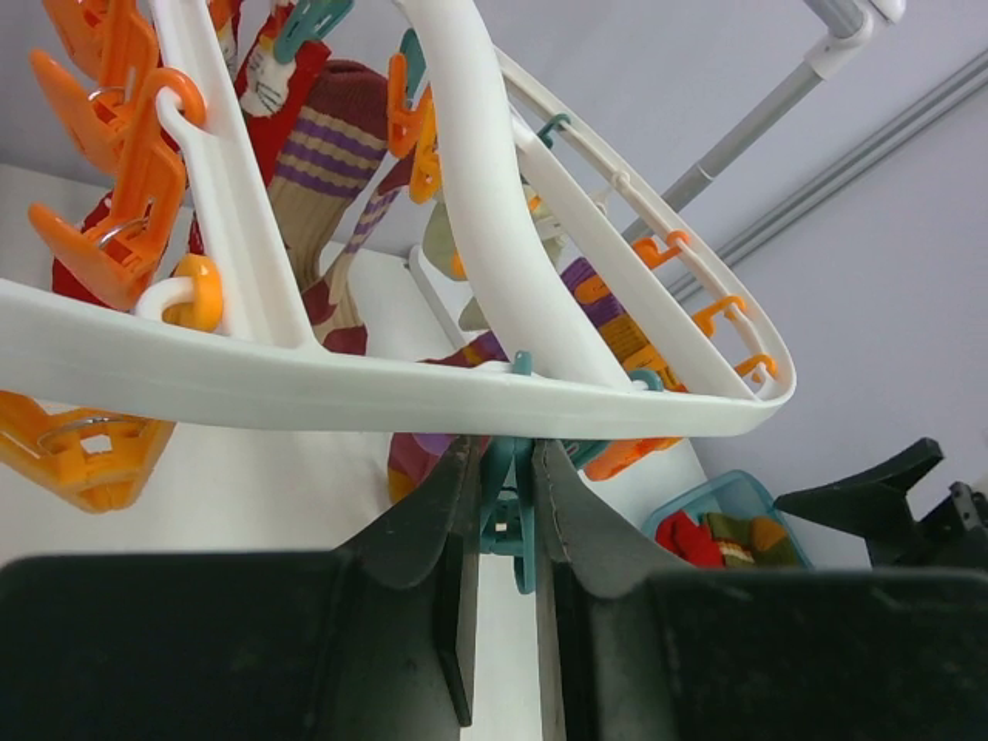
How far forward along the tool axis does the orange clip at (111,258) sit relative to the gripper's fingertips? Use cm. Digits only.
4.7
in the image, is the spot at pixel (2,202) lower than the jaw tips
no
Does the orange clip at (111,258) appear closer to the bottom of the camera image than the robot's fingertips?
no
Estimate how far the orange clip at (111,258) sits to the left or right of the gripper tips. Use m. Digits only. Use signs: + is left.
0.109
